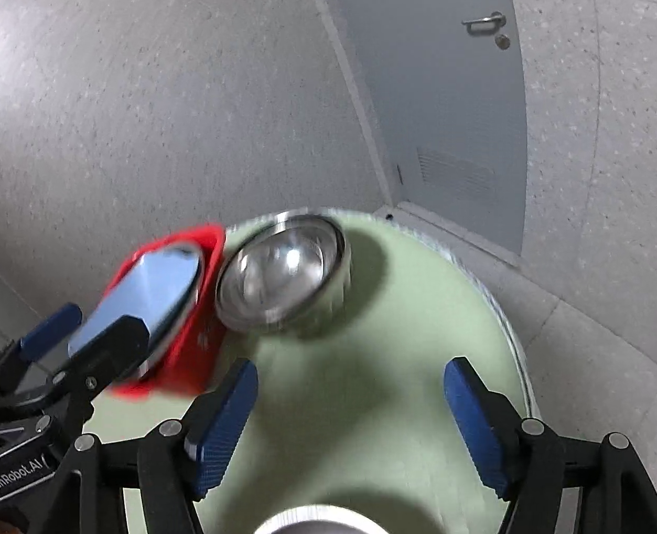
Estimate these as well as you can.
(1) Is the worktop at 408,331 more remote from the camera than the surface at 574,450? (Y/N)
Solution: Y.
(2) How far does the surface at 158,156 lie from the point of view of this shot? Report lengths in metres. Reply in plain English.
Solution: The range from the camera to the surface at 158,156 is 1.011 metres.
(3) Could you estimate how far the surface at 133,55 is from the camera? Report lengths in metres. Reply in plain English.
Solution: From the lens, the surface at 133,55 is about 0.778 metres away.
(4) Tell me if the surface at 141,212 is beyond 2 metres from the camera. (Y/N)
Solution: N.
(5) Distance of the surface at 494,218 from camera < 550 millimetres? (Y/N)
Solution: N.
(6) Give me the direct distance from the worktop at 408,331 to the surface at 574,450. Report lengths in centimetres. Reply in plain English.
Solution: Straight-line distance, the worktop at 408,331 to the surface at 574,450: 18.6 centimetres.
